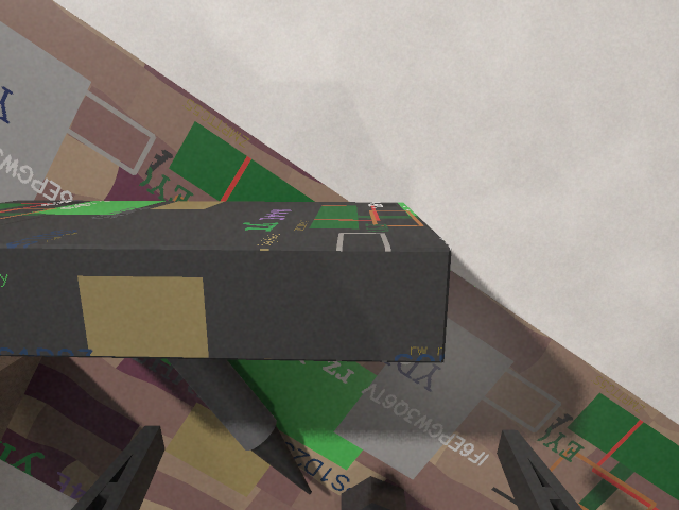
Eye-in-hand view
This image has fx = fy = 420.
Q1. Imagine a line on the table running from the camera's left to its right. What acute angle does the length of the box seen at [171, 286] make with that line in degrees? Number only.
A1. 0

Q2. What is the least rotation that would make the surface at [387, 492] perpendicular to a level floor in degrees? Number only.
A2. 0

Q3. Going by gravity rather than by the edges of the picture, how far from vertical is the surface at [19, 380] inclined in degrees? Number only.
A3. 0

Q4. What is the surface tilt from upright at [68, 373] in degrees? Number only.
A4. 90

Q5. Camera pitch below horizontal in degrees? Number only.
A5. 76

